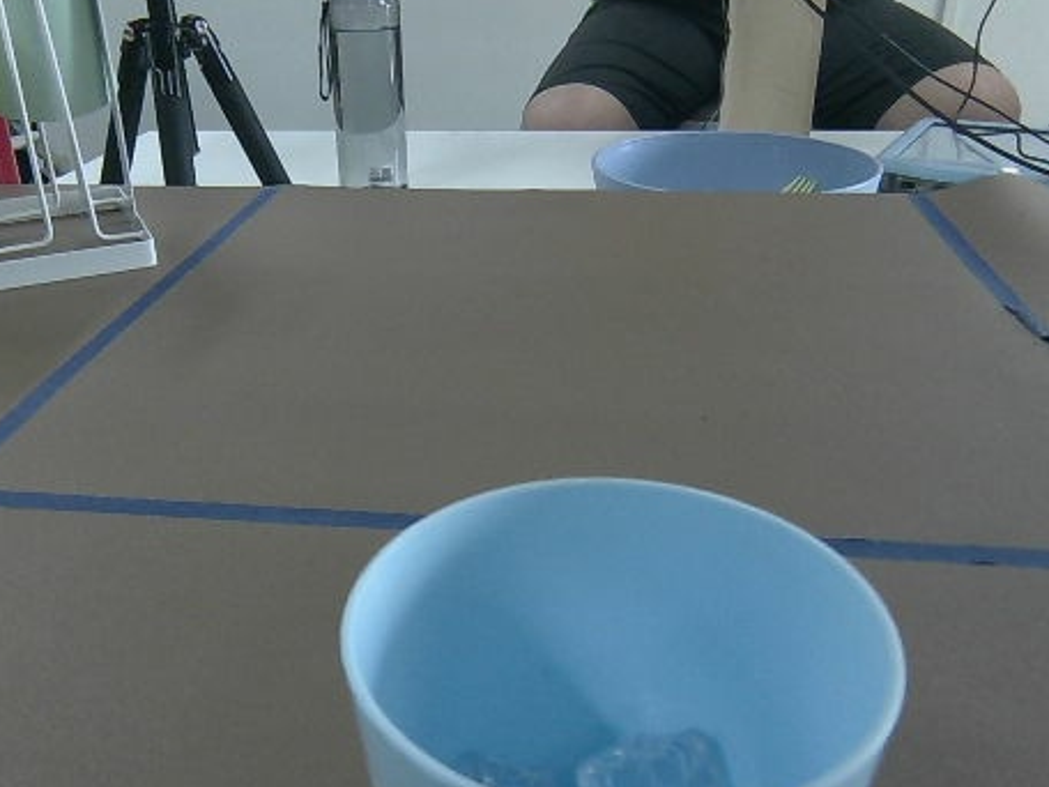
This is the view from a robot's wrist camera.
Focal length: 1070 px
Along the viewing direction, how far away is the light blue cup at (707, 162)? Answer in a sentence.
The light blue cup at (707, 162) is at a depth of 823 mm.
